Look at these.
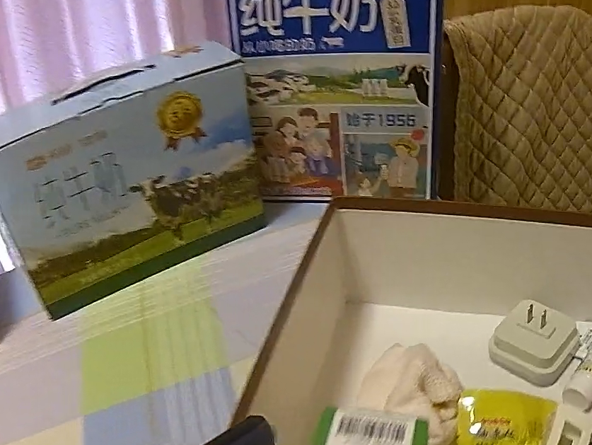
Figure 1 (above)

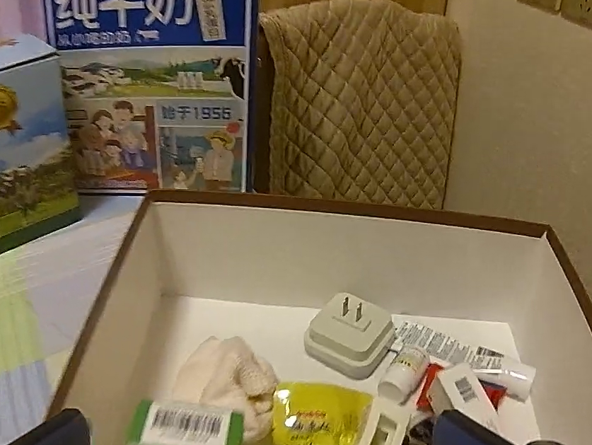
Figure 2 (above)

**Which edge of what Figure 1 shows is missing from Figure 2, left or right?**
Left

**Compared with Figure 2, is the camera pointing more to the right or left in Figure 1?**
Left

